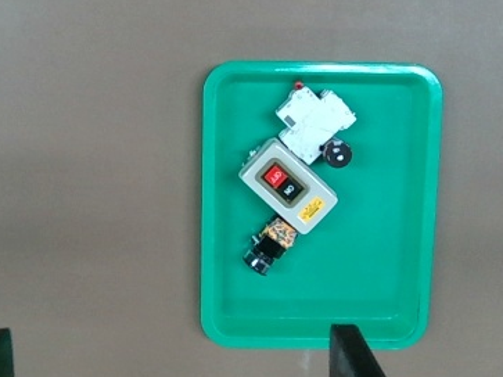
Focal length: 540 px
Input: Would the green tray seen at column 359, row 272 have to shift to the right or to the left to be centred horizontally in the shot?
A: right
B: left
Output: B
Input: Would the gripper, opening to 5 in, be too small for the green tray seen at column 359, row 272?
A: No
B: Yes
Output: B
